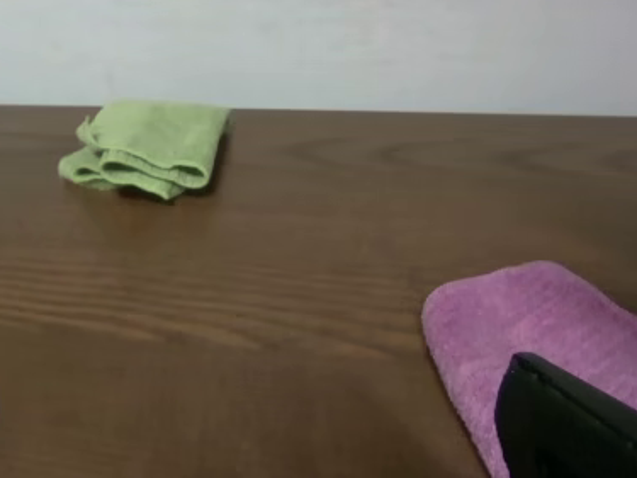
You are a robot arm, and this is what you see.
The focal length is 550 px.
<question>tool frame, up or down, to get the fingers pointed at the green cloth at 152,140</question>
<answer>Down</answer>
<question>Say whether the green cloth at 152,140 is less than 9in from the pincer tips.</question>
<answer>No</answer>
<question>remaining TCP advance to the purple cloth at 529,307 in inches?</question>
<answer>7.6in</answer>
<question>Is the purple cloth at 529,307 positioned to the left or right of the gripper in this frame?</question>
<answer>Right</answer>
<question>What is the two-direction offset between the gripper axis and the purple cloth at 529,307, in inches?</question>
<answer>6.8in right / 5.4in down</answer>
